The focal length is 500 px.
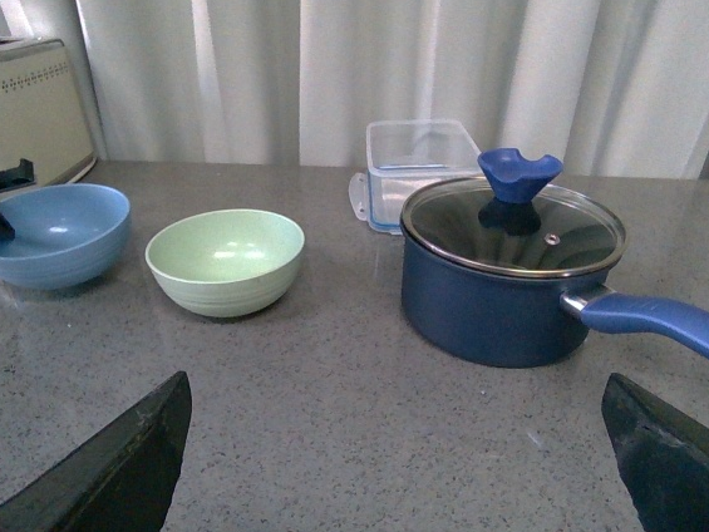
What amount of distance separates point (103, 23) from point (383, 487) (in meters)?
0.703

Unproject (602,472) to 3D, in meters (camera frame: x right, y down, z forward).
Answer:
(0.152, 0.126, 0.303)

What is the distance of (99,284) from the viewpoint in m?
0.477

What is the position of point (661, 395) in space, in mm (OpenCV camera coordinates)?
(221, 94, 358)

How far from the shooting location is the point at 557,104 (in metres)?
0.696

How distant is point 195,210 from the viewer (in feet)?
2.063

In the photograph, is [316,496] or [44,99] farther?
[44,99]

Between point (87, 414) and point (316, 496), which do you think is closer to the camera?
point (316, 496)

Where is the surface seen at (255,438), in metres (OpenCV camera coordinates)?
(-0.065, 0.112, 0.322)

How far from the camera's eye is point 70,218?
50.6 cm

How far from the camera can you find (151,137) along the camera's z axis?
0.773 m

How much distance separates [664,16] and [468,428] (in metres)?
0.618

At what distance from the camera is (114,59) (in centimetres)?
70.3

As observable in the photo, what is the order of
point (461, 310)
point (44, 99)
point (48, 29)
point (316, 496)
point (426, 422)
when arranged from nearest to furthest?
point (316, 496) < point (426, 422) < point (461, 310) < point (44, 99) < point (48, 29)

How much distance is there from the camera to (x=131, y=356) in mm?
388

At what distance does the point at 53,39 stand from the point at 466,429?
2.388ft

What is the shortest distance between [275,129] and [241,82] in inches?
3.46

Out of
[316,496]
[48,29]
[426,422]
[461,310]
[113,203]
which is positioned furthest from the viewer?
[48,29]

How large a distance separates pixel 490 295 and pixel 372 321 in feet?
0.383

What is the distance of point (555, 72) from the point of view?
672mm

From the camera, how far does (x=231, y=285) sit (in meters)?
0.383

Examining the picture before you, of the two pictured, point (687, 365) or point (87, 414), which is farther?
point (687, 365)

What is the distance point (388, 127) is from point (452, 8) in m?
0.174
